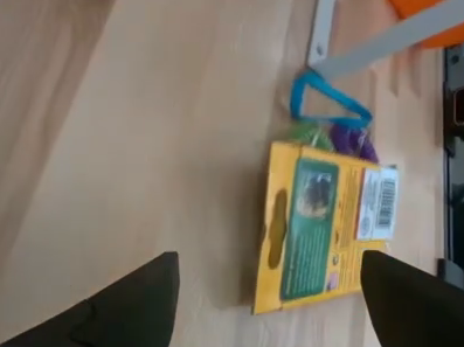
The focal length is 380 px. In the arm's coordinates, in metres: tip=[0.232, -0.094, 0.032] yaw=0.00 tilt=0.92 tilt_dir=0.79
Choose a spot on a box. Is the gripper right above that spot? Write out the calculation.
Box: at (330, 200)
Spot straight below the gripper: (181, 273)
Offset right in the image ≈ 0.067 m
Offset up in the image ≈ 0.036 m
Image right, in the arm's axes = (cos(yaw), sin(yaw)) = (cos(0.00), sin(0.00)) = (1.000, 0.000)
Image up, in the arm's axes = (-sin(yaw), cos(yaw)) = (0.000, 1.000)
Move = offset right * image right + offset up * image up = 0.067 * (1.000, 0.000) + 0.036 * (0.000, 1.000) = (0.067, 0.036) m
New position = tip + move = (0.232, -0.094) + (0.067, 0.036) = (0.299, -0.058) m
Distance to move = sqrt(0.067^2 + 0.036^2) = 0.076 m
Lined up (within 0.02 m)? 0.076 >= 0.02, so no
